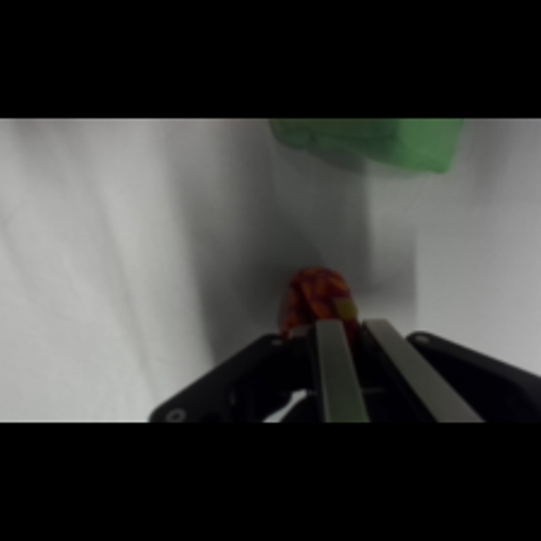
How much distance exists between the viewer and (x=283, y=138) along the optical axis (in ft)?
0.500

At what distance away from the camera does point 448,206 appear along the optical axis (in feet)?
0.550

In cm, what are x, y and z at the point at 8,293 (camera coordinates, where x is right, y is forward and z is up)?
(-15.8, 17.5, -1.2)

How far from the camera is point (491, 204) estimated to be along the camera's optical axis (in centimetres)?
16.8

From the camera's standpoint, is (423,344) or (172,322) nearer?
(423,344)

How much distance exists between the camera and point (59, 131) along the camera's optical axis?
15.4cm

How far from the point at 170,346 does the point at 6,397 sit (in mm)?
116

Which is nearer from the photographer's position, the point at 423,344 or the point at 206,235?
the point at 423,344

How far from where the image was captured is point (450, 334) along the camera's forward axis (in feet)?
0.616

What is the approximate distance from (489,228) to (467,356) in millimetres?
112

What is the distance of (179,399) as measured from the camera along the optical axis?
83mm

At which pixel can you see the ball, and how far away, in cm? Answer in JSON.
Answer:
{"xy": [317, 298], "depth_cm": 13.9}

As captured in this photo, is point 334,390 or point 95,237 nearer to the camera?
point 334,390

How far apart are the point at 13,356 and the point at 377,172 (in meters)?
0.250

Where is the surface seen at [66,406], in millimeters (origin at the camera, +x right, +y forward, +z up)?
(-137, 195, -89)

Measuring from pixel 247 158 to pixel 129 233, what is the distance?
80 mm

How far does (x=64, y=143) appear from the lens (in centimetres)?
15.6

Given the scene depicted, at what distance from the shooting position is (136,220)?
0.166m
